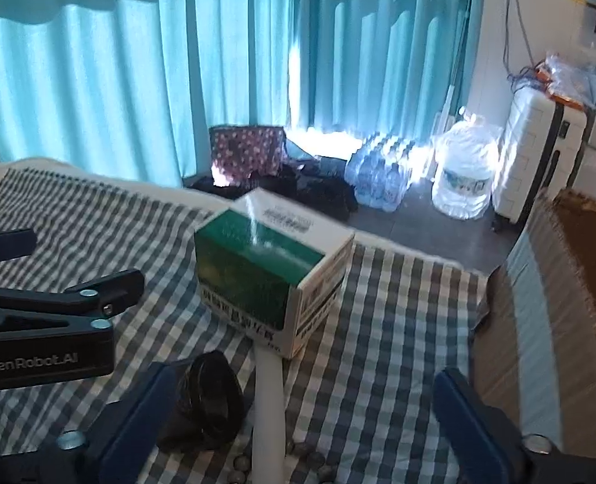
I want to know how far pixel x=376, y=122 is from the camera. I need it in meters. The camera is 1.919 m from pixel x=376, y=122.
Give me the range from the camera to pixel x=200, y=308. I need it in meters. About 0.309 m from the camera.
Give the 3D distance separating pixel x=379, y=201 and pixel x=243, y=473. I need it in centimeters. ~142.8 cm
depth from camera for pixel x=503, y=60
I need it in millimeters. Around 1360 mm.
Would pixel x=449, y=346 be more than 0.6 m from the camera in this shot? No
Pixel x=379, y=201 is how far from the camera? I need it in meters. The camera is 1.532 m from pixel x=379, y=201.
